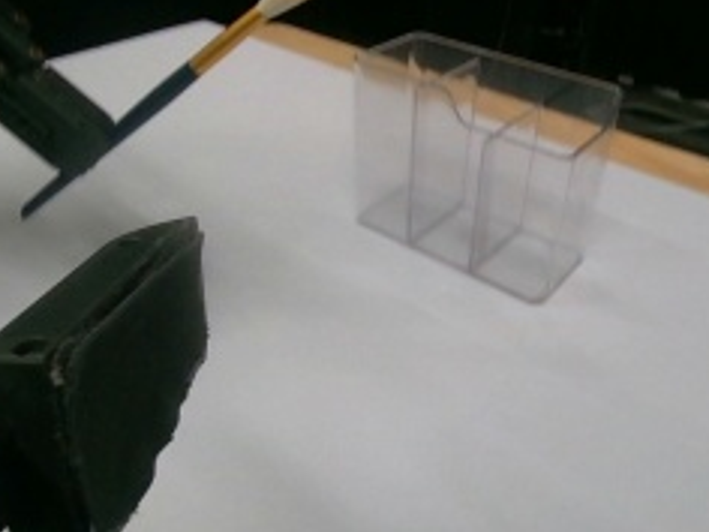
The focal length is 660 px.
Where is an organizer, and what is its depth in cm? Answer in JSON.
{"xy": [488, 163], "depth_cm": 31.5}
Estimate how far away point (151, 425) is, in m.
0.079
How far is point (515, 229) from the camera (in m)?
0.324
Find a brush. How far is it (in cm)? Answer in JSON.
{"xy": [175, 82], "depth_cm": 25.5}
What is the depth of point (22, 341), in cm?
6.5
